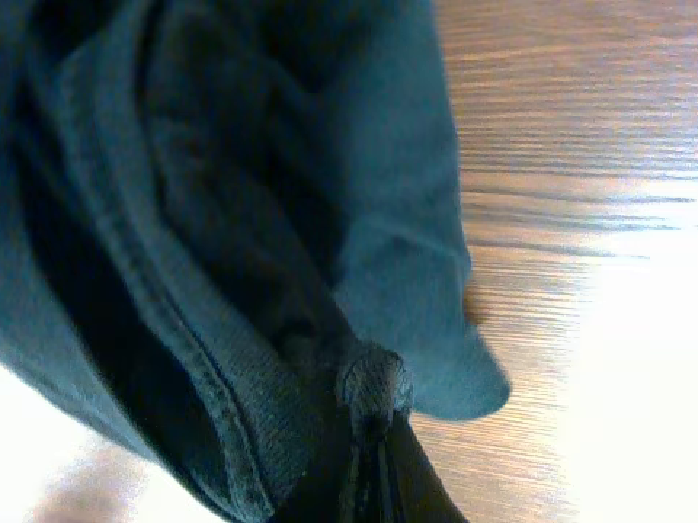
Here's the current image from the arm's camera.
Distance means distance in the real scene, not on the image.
Q1. how far between point (x=388, y=388) and point (x=19, y=121)
A1. approximately 0.191m

Q2. If I'm looking through this camera, how far away is point (x=388, y=388)?
A2. approximately 0.097m

Q3. Distance of point (x=247, y=112) from the lens?
A3. approximately 0.172m

Q4. Distance of point (x=509, y=114) from the lens?
A4. approximately 0.154m

Q5. Verify: point (x=19, y=121) has smaller depth from the camera than point (x=447, y=144).
A5. no

